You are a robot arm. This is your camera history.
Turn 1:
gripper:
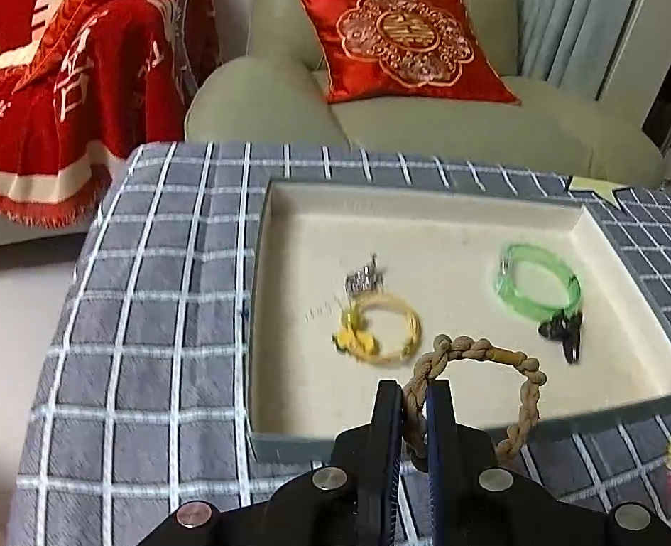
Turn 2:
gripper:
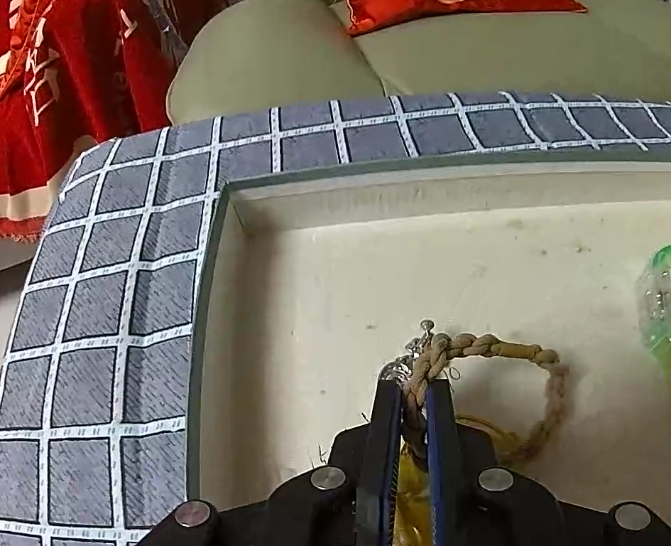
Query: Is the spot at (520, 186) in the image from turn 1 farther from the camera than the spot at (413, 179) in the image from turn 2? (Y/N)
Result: Y
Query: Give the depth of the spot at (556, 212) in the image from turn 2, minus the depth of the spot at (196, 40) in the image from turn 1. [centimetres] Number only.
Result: -89.5
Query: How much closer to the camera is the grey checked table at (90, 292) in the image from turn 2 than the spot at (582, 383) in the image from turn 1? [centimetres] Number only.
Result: 5.5
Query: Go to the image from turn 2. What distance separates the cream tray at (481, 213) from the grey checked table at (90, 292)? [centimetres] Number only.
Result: 20.1
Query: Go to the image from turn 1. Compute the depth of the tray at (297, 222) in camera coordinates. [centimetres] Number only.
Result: 35.0
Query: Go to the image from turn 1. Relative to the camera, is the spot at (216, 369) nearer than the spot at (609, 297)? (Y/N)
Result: Y
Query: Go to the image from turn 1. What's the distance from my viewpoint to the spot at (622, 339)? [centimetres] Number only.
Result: 28.8
